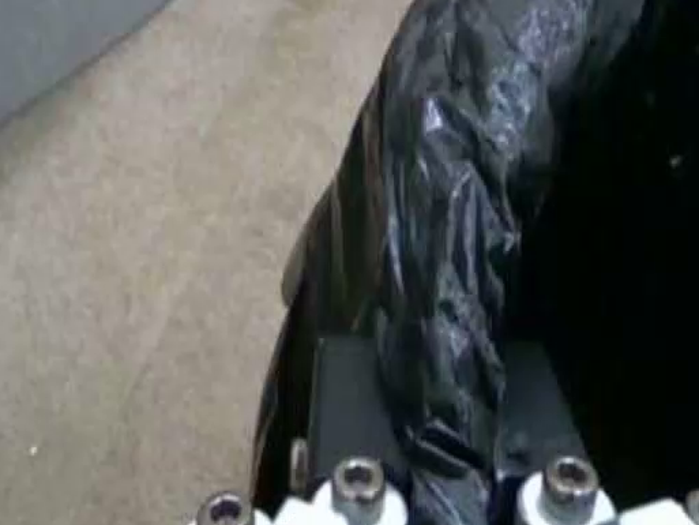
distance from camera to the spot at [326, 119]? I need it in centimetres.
69.1 centimetres or so.
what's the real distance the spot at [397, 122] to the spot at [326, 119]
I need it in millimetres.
Around 576 millimetres, point to point.
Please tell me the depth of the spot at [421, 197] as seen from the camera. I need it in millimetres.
Looks like 112 millimetres.
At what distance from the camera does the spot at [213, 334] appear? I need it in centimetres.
It's roughly 50.5 centimetres from the lens.
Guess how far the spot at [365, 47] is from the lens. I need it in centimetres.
Close to 78.7 centimetres.
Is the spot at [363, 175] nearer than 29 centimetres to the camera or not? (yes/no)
Yes
